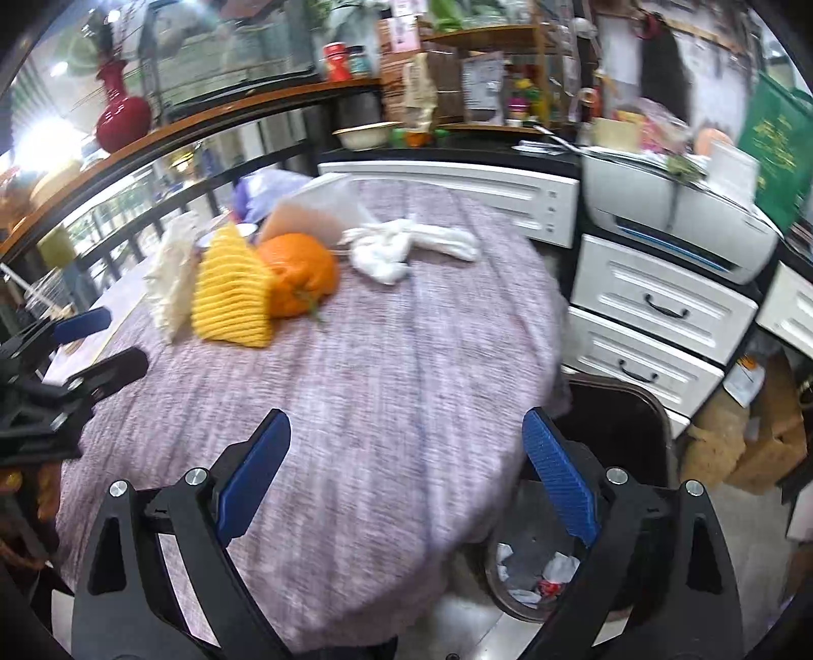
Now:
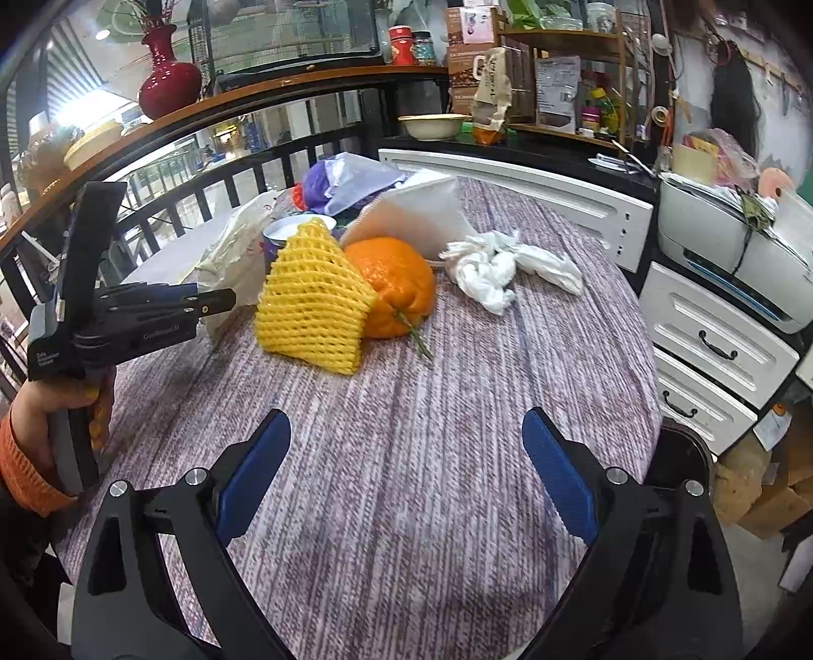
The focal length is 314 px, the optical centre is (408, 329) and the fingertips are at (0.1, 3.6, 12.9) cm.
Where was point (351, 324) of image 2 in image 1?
[259, 303]
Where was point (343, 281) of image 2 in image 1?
[251, 269]
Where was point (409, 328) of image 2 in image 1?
[309, 303]
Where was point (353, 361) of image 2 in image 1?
[264, 334]
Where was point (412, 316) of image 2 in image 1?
[312, 293]
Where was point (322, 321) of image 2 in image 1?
[239, 304]
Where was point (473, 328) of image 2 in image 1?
[367, 299]
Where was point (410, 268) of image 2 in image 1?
[308, 255]
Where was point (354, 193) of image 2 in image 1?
[271, 202]
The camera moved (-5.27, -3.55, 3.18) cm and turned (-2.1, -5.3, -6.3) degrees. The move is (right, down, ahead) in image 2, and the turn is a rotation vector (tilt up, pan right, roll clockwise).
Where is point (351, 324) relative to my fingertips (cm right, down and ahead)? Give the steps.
Same point in image 1: (259, 303)
Lens distortion: too large to triangulate
Depth ≈ 18.8 cm
Right of the camera = (x - centre x) * depth / focal length = (351 - 408) * 18.8 / 314 = -3.4 cm
Down from the camera = (y - centre y) * depth / focal length = (324 - 329) * 18.8 / 314 = -0.3 cm
Offset = (right, down, depth) - fingertips = (-3.4, -0.3, 18.8) - (0.1, 3.6, 12.9) = (-3.5, -3.9, 5.9) cm
Would closing now pinch that exact spot? no
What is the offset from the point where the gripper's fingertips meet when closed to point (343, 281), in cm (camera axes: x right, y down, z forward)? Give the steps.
Same point in image 1: (251, 269)
Lens distortion: too large to triangulate
Depth ≈ 18.4 cm
Right of the camera = (x - centre x) * depth / focal length = (343 - 408) * 18.4 / 314 = -3.8 cm
Down from the camera = (y - centre y) * depth / focal length = (281 - 329) * 18.4 / 314 = -2.8 cm
Offset = (right, down, depth) - fingertips = (-3.8, -2.8, 18.4) - (0.1, 3.6, 12.9) = (-3.9, -6.4, 5.5) cm
Would closing now pinch that exact spot? no
